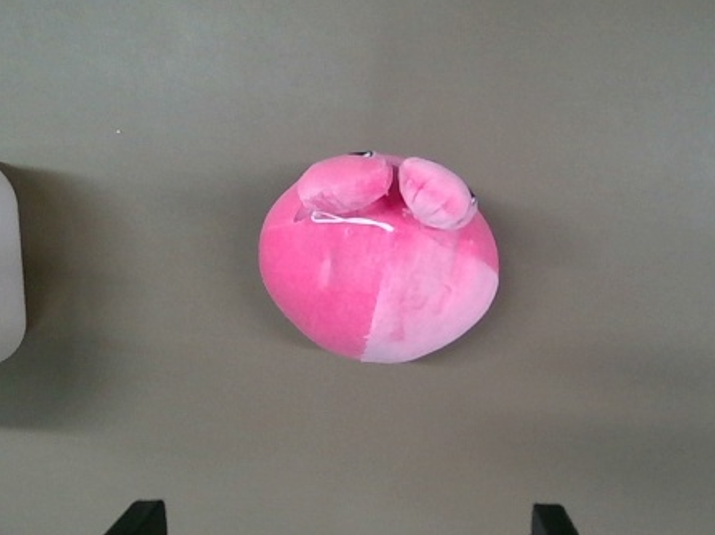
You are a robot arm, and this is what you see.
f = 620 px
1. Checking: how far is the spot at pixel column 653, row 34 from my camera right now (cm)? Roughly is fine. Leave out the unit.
51
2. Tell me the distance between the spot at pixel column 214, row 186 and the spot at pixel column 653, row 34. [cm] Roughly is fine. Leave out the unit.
40
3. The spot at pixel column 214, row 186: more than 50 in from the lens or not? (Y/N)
N
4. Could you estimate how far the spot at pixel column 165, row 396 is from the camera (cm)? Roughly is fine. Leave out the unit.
61
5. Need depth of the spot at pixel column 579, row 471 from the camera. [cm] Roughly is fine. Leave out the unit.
57
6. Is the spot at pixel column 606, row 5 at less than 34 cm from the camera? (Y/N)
N
